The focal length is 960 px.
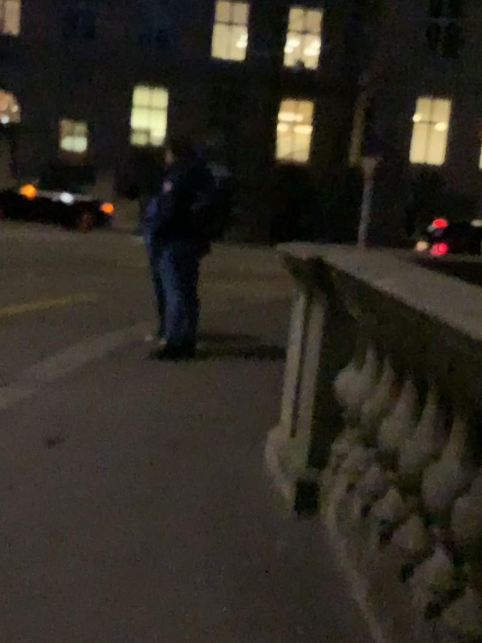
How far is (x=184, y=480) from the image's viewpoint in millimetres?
4262

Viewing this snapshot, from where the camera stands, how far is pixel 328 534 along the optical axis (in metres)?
3.63

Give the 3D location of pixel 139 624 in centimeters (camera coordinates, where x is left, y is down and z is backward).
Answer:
(30, 90, -284)

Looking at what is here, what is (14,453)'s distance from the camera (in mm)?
4467

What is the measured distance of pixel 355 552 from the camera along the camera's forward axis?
324 centimetres

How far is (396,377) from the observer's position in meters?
3.09

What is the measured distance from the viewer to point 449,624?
240cm

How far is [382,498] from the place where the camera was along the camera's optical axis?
3.08m

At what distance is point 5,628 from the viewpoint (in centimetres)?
274

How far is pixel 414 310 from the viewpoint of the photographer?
2.52 metres
